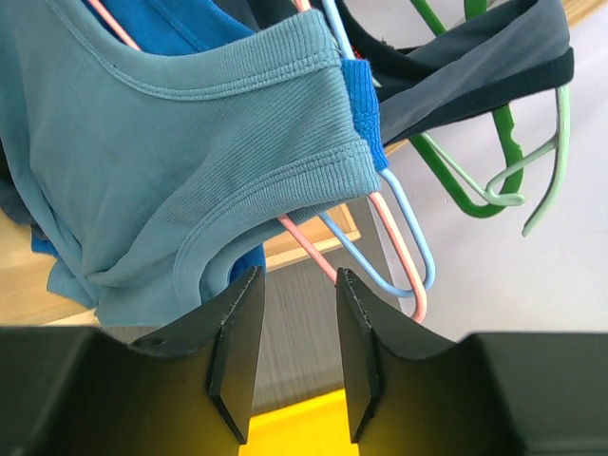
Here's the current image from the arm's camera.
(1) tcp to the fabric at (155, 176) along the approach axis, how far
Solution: 7 cm
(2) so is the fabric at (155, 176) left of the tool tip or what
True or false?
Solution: True
